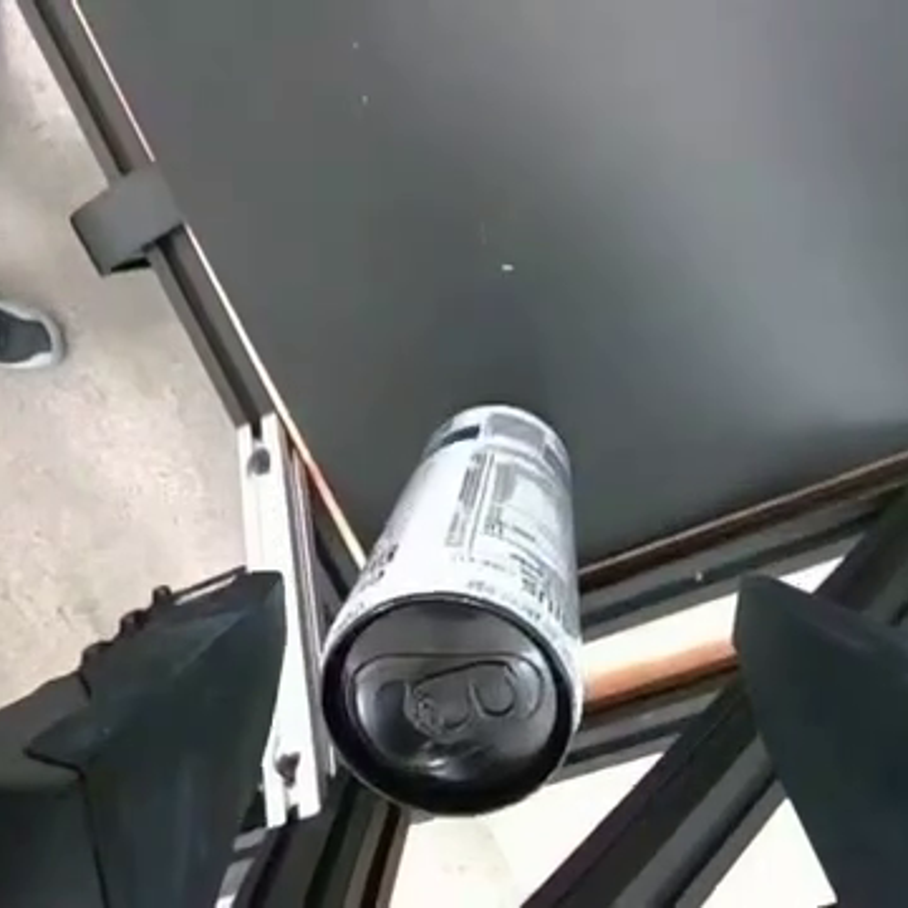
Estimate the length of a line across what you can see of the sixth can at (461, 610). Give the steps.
Physical size ≈ 5.3 cm
Edges: (339, 610), (578, 610)
Size in pixels = 578 - 339 = 239 px
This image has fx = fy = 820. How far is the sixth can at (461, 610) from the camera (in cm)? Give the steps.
Distance from the camera = focal length · physical size / size in pixels = 820 · 5.3 / 239 = 18.2 cm
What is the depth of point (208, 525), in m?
1.305
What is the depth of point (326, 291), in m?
0.307
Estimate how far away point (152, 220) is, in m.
0.309
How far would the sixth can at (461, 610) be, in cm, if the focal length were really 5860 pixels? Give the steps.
Distance from the camera = focal length · physical size / size in pixels = 5860 · 5.3 / 239 = 129.9 cm
